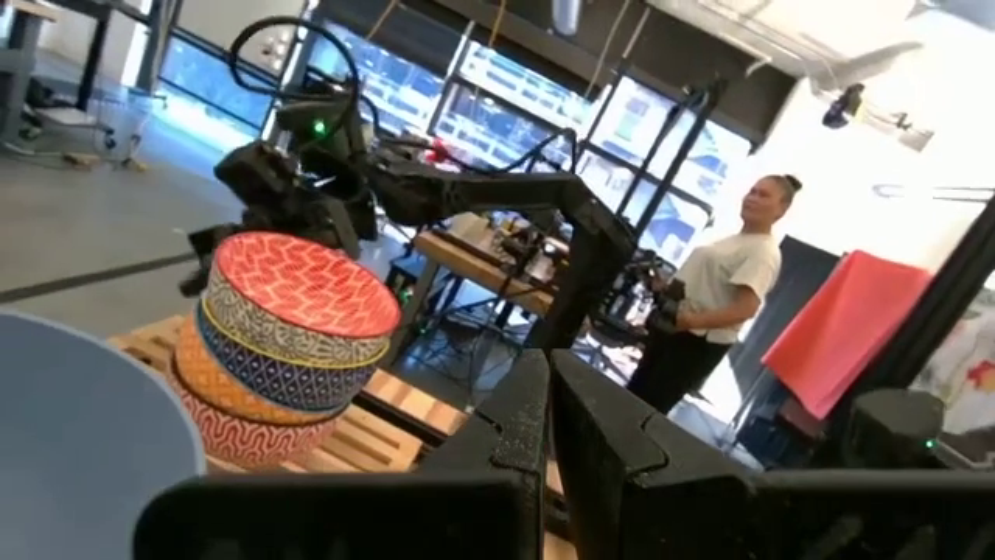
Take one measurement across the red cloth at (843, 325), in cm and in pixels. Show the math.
Actual size ≈ 105.7 cm
Edge pixels: (791, 389), (895, 263)
Size in pixels = sqrt((895 - 791)^2 + (389 - 263)^2) = 163 px
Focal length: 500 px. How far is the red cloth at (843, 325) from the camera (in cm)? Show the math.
Distance = focal length * actual size / size in pixels = 500 * 105.7 / 163 = 324.2 cm
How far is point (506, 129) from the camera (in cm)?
475.5
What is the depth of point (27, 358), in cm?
18.8
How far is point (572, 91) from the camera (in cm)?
465.9
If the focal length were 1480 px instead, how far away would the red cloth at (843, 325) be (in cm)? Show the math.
Distance = focal length * actual size / size in pixels = 1480 * 105.7 / 163 = 959.7 cm
